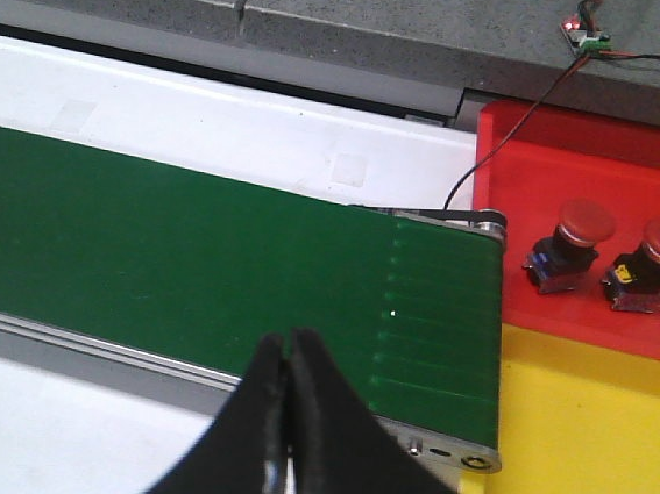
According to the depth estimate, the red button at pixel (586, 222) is forty centimetres from the camera.
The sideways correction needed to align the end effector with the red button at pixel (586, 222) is twenty-one centimetres right.
